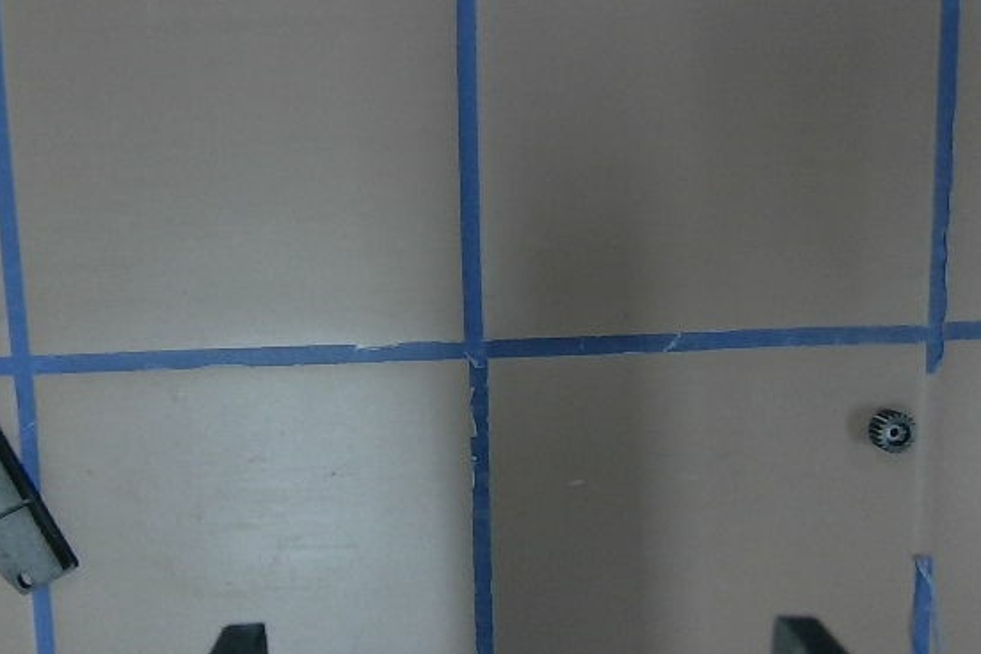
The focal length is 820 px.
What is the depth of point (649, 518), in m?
0.443
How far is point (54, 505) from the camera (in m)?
0.443
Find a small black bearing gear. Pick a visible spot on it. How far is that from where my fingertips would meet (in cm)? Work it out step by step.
Where the fingertips would meet: pixel (514, 636), depth ≈ 16.0 cm
Small black bearing gear: pixel (891, 427), depth ≈ 43.3 cm
Forward = object depth − fingertip depth = 43.3 − 16.0 = 27.3 cm
Right of the fingertips ≈ 21.9 cm
Down from the fingertips ≈ -1.2 cm
Straight-line distance = √(forward² + right² + down²) = √(27.3² + 21.9² + (-1.2)²) = 35.0 cm
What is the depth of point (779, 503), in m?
0.442
